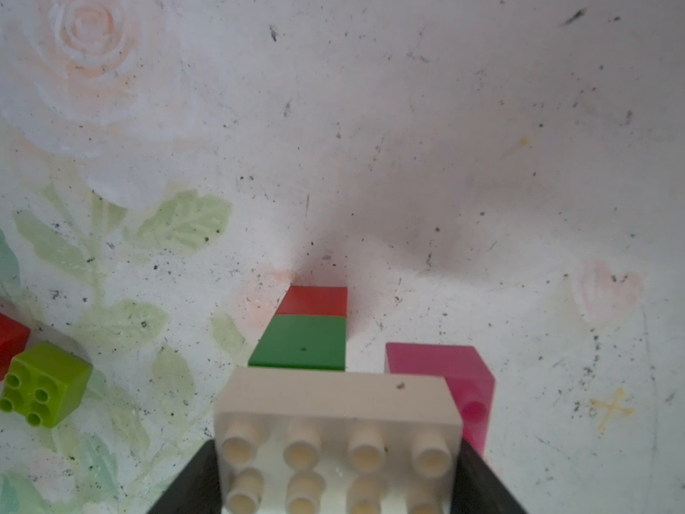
Q1. Tell me which of point (549, 194) and point (151, 378) sits nearer to the lens. Use a full sentence.
A1. In this photo, of point (549, 194) and point (151, 378), the one closer to the camera is point (549, 194).

Q2. Tell me which of point (348, 436) and point (266, 345) sits nearer to the lens. Use a full sentence.
A2. In this photo, of point (348, 436) and point (266, 345), the one closer to the camera is point (348, 436).

Q3. Tell me which of point (128, 289) and point (518, 73) sits nearer to the lens. Use a full sentence.
A3. In this photo, of point (128, 289) and point (518, 73), the one closer to the camera is point (518, 73).

Q4. Estimate the real-world distance between point (128, 289) and point (151, 378). Use a full sentence.
A4. In the real scene, point (128, 289) and point (151, 378) are separated by 5.3cm, point to point.

Q5. From the viewpoint of this shot, is point (184, 174) under 20cm away? (Y/N)
A5. Y

Q6. If I drew a straight line from point (518, 73) to point (184, 174), how long would it be? Tell me briefly.
A6. Measured point to point, point (518, 73) and point (184, 174) are 16.9cm apart.

